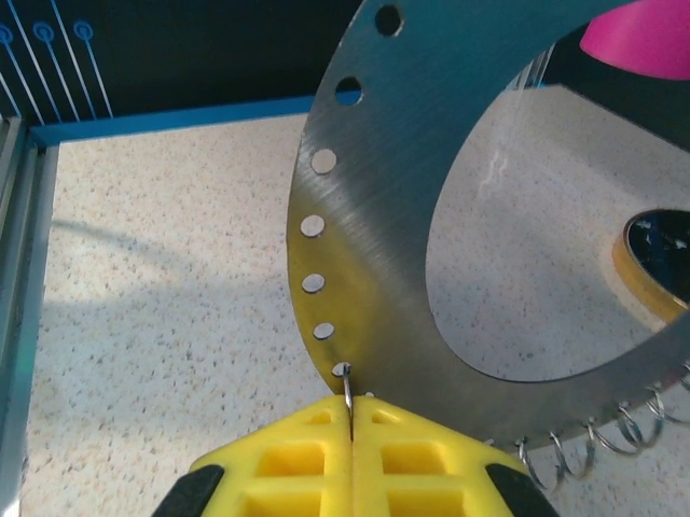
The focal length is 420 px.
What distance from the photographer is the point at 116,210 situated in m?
0.365

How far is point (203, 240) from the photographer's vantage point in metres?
0.344

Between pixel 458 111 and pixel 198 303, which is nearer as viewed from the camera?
pixel 458 111

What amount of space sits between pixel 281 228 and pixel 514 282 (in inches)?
7.71

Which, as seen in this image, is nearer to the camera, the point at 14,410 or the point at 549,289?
the point at 14,410

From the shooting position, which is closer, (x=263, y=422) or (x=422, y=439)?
(x=422, y=439)

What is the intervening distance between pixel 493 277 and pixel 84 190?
14.49 inches

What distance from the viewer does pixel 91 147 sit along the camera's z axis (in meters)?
0.438

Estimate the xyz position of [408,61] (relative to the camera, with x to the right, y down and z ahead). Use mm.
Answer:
(12, -38, 80)

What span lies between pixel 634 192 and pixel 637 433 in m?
0.305

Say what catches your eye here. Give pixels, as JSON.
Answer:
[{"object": "keyring", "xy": [377, 215]}]

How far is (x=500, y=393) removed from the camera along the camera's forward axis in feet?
0.411

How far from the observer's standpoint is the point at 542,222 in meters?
0.395

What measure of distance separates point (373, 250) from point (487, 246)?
294 millimetres

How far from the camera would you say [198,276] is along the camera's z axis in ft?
1.033

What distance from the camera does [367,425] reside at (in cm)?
7.6

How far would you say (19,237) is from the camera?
344mm

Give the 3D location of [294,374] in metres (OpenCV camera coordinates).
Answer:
(-0.032, 0.069, 0.260)
